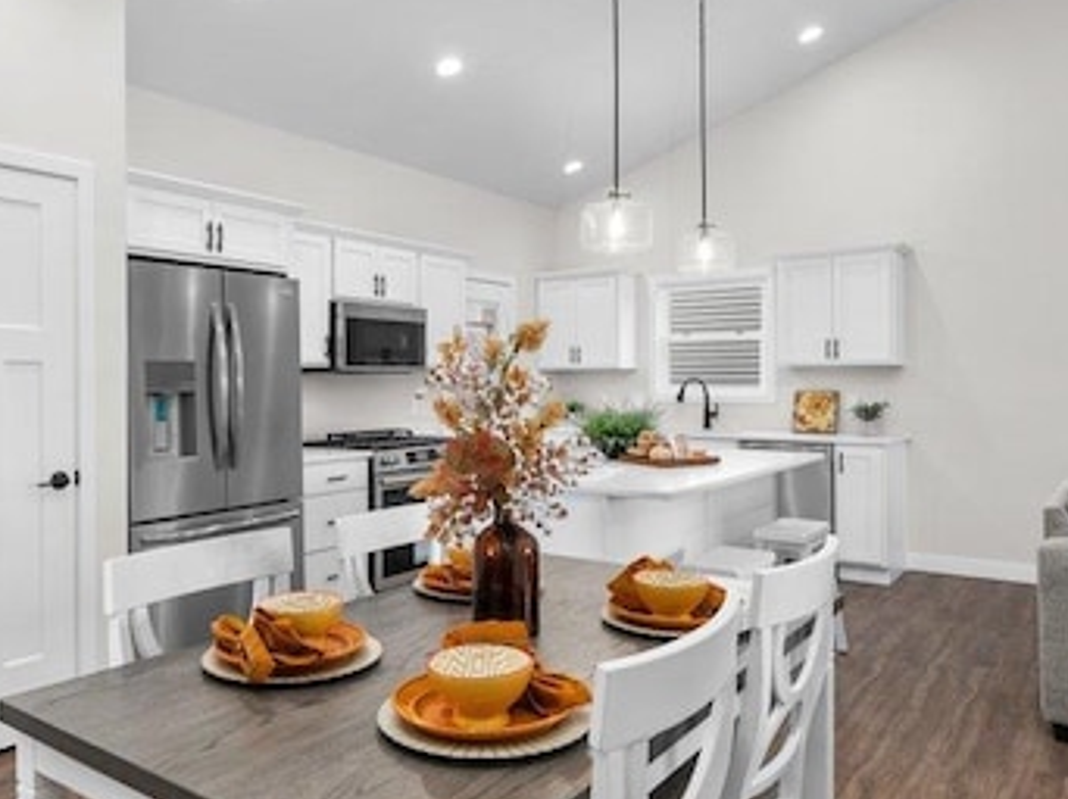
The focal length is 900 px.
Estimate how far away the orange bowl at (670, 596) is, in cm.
180.9
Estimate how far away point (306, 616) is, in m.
1.64
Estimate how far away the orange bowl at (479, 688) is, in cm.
129.1
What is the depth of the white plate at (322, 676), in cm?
155.0
